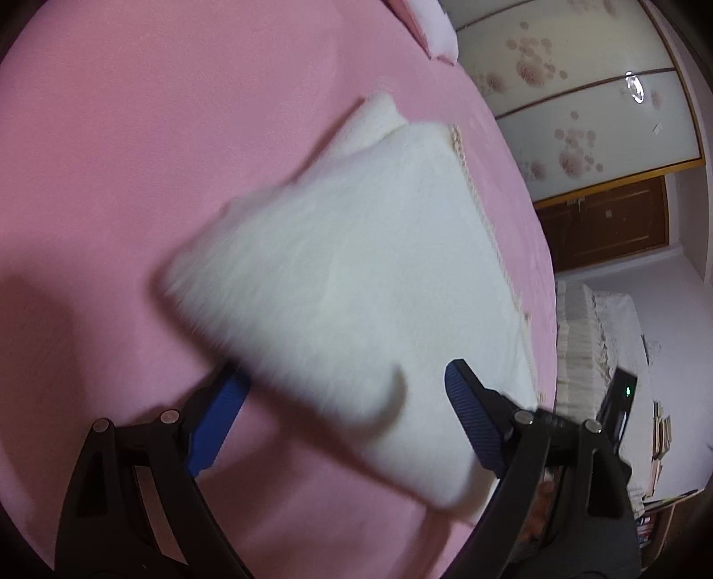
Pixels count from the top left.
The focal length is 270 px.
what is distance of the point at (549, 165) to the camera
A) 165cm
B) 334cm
A)
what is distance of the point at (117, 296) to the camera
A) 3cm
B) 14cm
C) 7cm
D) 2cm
C)
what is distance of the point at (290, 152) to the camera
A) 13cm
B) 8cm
A)
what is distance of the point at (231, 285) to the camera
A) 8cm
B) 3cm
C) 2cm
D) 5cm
A)
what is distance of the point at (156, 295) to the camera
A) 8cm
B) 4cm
A)
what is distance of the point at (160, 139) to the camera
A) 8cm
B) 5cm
A)
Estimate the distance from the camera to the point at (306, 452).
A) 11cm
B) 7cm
A)
